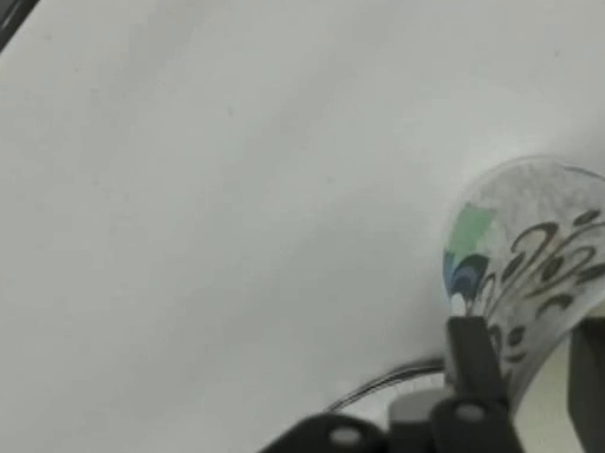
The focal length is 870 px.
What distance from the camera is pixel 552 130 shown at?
0.878 ft

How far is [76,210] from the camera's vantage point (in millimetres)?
262

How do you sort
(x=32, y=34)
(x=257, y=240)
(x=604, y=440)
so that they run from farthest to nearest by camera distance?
(x=257, y=240)
(x=32, y=34)
(x=604, y=440)

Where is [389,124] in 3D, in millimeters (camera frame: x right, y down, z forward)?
(26, -31, 261)

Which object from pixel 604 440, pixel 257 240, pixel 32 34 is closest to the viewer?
pixel 604 440

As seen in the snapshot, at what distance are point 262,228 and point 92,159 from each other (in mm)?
53

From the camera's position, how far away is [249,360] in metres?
0.28

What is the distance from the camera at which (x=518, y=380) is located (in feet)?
0.54

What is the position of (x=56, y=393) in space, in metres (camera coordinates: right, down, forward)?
(-0.078, 0.053, 0.282)

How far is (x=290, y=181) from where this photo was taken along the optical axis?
26.4cm

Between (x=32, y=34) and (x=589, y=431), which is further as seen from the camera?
(x=32, y=34)

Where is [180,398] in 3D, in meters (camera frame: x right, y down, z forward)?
(-0.040, 0.057, 0.287)

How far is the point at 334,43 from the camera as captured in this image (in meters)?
0.25

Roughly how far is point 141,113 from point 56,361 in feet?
0.28

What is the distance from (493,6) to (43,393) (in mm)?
183

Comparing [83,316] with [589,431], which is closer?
[589,431]

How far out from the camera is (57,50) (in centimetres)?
24.5

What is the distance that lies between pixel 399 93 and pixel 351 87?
0.58 inches

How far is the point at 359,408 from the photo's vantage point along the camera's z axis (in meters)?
0.29

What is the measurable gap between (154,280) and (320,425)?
0.16m

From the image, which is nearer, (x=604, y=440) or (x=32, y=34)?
(x=604, y=440)

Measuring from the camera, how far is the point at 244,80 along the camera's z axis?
9.94 inches

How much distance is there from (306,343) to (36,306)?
0.08 m
